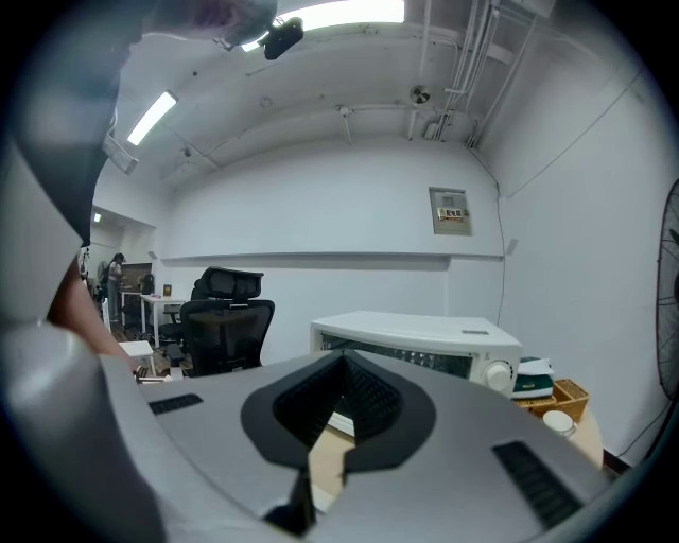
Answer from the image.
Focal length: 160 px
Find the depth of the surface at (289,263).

Around 1.82 meters.

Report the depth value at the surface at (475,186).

Around 1.43 meters.

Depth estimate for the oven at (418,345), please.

Around 0.25 meters.

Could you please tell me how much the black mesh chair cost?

Sorry, the photo can't tell.

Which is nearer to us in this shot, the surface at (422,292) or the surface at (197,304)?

The surface at (197,304).

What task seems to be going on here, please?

A gripper seems to be working near a toaster oven, though the exact task isn't clear.

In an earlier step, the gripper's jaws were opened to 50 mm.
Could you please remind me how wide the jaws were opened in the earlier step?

The jaws were opened to 50 mm.

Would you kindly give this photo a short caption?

Gripper's view of a white-walled room

